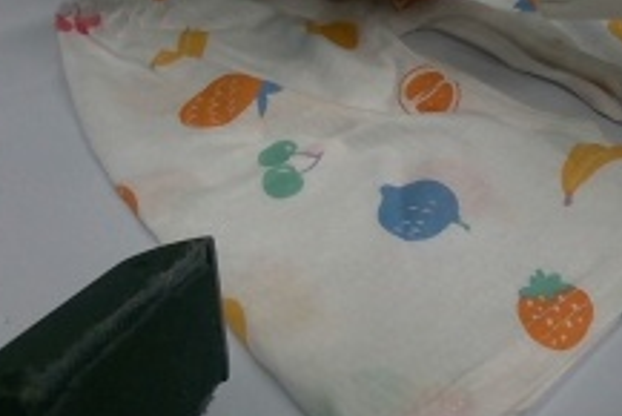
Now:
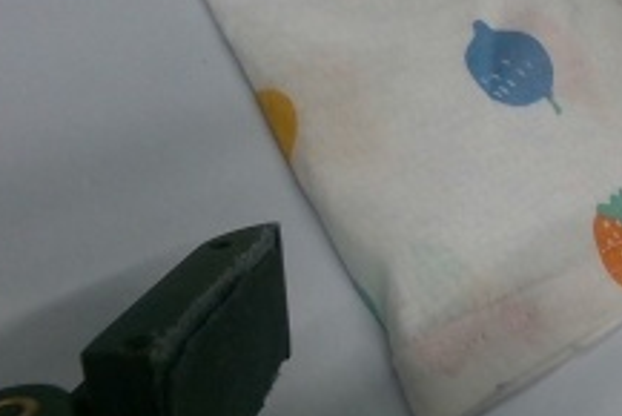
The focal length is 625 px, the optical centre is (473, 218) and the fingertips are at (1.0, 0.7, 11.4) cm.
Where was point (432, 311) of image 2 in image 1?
out of view
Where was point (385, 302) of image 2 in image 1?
out of view
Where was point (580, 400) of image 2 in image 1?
out of view
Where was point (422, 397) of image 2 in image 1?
out of view
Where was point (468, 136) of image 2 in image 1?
[390, 276]
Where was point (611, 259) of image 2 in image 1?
[538, 330]
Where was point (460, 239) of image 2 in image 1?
[394, 358]
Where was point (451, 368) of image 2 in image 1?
out of view
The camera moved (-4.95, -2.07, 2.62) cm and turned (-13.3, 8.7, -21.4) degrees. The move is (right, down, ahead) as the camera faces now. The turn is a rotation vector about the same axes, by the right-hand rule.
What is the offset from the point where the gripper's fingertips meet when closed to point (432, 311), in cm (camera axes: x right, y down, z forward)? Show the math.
Same point in image 1: out of view, so can't triangulate
Depth ≈ 12.9 cm
Right of the camera = (x - centre x) · depth / focal length = (432 - 473) · 12.9 / 625 = -0.8 cm
Down from the camera = (y - centre y) · depth / focal length = (311 - 218) · 12.9 / 625 = 1.9 cm
From the fingertips = (right, down, depth) - fingertips = (-0.8, 1.9, 12.9) - (1.0, 0.7, 11.4) = (-1.8, 1.2, 1.5) cm
Is that point where the fingertips would close? maybe
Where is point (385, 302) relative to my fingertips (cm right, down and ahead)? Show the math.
Same point in image 1: out of view, so can't triangulate
Depth ≈ 12.7 cm
Right of the camera = (x - centre x) · depth / focal length = (385 - 473) · 12.7 / 625 = -1.8 cm
Down from the camera = (y - centre y) · depth / focal length = (302 - 218) · 12.7 / 625 = 1.7 cm
From the fingertips = (right, down, depth) - fingertips = (-1.8, 1.7, 12.7) - (1.0, 0.7, 11.4) = (-2.8, 1.0, 1.3) cm
Is that point where the fingertips would close? maybe
